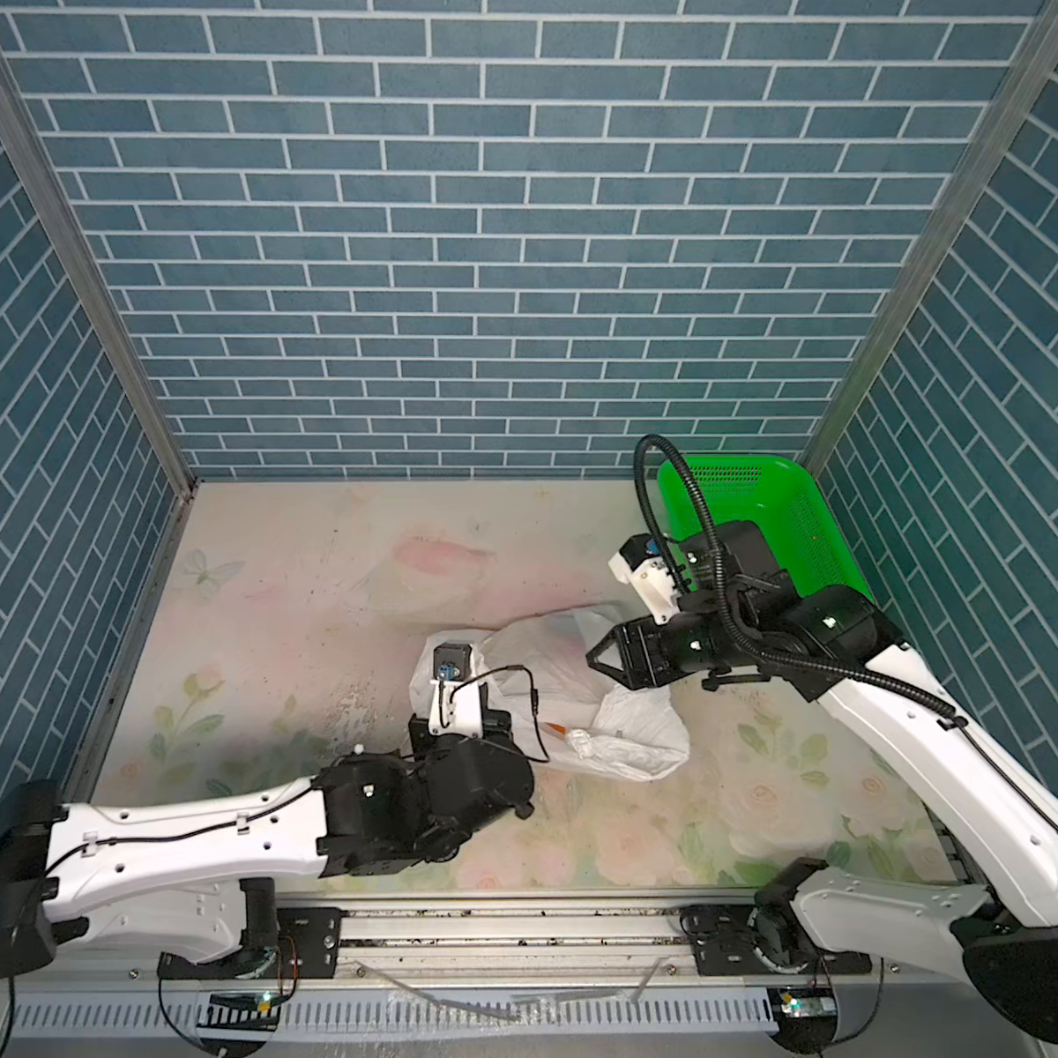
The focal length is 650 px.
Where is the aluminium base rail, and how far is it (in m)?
(416, 982), 0.732 m
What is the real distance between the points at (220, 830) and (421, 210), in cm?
79.4
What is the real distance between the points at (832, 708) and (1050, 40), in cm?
82.2
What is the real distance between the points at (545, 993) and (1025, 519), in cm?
78.7
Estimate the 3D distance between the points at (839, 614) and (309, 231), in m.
0.822
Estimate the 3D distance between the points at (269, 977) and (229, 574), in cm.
59.9
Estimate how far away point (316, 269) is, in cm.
95.7
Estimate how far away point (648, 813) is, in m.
0.852
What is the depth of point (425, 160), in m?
0.842
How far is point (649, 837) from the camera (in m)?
0.836
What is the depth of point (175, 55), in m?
0.756
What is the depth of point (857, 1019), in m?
0.709
